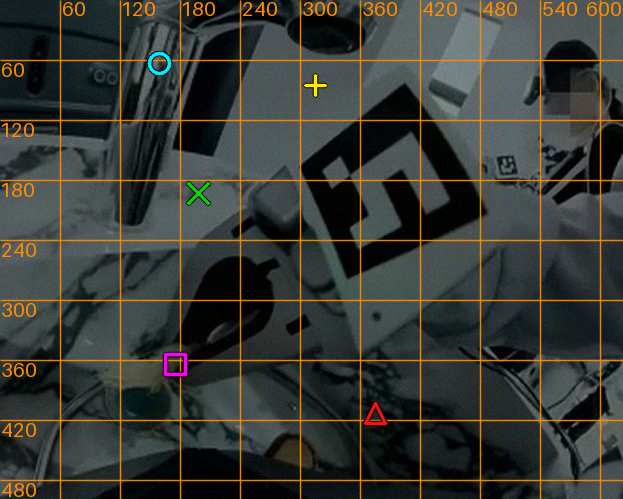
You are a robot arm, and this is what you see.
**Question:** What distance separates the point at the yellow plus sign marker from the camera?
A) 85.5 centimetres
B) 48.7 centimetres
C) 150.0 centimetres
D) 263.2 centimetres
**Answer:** B

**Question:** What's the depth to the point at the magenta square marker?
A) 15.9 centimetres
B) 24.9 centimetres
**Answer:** A

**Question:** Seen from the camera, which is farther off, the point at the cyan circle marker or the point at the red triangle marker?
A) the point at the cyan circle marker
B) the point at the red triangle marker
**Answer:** B

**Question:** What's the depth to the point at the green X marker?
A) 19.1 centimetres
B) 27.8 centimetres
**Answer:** B

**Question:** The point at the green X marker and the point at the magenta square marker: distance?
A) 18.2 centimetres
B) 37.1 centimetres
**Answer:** A

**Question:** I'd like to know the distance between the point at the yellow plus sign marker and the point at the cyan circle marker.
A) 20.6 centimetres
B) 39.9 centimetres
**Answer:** B

